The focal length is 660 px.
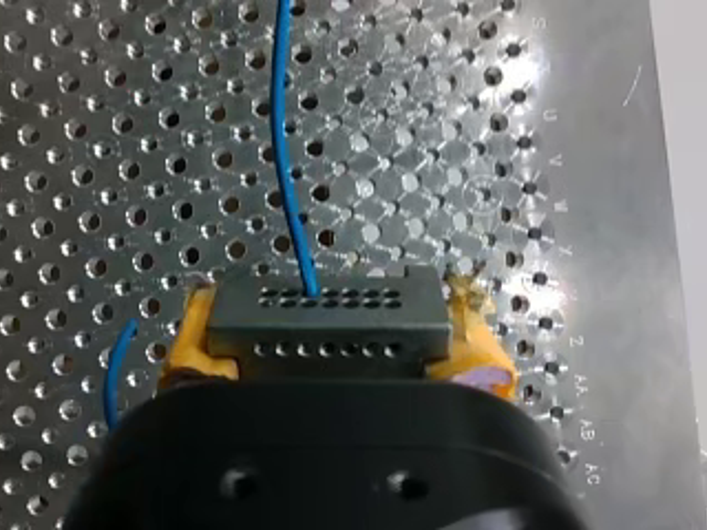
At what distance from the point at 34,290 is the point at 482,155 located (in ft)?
0.69

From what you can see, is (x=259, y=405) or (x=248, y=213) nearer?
(x=259, y=405)

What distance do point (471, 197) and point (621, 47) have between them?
97 mm

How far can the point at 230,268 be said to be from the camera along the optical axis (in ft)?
1.00

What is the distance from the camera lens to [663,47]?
32.4 centimetres

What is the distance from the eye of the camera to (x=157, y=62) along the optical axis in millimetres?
303

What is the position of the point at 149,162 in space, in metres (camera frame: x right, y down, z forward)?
(-0.093, -0.047, 0.301)

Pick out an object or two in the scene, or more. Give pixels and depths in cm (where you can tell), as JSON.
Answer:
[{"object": "connector", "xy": [325, 316], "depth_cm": 12.2}, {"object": "blue cable", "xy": [279, 144]}]

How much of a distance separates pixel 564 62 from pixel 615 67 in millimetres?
24

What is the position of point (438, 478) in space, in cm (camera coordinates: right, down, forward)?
(1.0, 2.5, 7.7)

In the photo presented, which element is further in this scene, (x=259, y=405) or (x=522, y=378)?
(x=522, y=378)

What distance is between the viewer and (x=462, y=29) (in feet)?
0.99

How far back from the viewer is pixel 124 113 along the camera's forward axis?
0.991ft

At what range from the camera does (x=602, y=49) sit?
31.1cm

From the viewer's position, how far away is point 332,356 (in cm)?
12.2

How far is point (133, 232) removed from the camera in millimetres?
299

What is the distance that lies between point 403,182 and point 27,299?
177 millimetres
